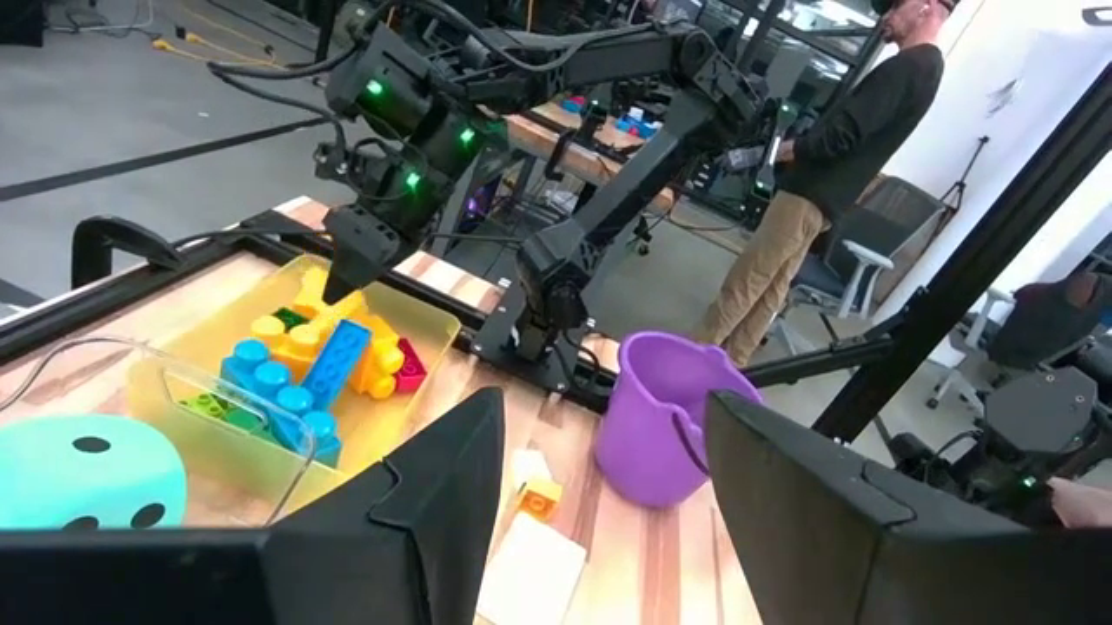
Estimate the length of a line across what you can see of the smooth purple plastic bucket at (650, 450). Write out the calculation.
Actual span ≈ 18.5 cm
Edge pixels: (611, 485), (710, 346)
Apparent span = √((710 - 611)² + (485 - 346)²) = 171 px
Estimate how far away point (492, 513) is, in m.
0.093
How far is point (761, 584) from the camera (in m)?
0.083
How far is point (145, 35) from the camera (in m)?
3.421
